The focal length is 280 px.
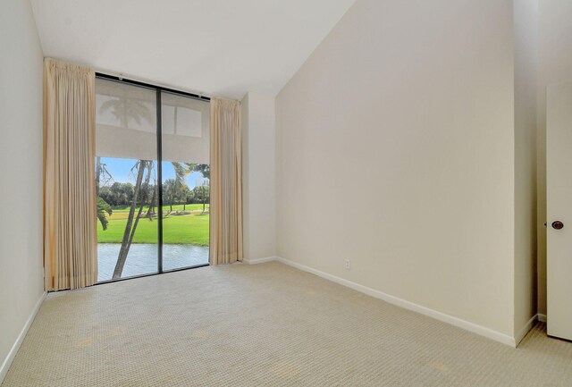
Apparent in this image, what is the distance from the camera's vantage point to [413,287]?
2.73m

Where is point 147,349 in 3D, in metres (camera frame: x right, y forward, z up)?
(-0.99, 2.03, -1.12)

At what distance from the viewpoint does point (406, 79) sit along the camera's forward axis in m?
2.81

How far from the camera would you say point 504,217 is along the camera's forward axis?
2.13 m

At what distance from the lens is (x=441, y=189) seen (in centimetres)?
252

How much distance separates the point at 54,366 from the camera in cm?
183

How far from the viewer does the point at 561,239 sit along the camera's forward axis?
2188 millimetres

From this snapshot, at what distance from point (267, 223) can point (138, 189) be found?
1.97 m

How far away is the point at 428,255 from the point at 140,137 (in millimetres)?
3763

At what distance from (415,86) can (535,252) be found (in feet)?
6.02

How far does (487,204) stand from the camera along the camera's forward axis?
223cm

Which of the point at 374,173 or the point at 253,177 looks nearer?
the point at 374,173

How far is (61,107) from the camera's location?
10.5 feet

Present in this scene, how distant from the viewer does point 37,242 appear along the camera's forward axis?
2826 millimetres

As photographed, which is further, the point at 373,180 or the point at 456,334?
the point at 373,180

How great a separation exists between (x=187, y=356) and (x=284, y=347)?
0.68 meters

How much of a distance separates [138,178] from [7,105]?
6.70 ft

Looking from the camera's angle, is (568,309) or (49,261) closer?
(568,309)

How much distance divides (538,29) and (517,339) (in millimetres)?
2660

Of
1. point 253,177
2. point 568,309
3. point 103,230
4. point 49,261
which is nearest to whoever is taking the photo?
point 568,309

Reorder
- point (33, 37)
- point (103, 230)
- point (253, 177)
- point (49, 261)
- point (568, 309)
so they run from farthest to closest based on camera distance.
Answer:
1. point (253, 177)
2. point (103, 230)
3. point (49, 261)
4. point (33, 37)
5. point (568, 309)

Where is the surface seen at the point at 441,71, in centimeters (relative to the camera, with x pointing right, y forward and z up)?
(139, 252, 108)

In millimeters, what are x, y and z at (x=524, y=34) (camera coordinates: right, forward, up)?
(1906, 2270, 1273)
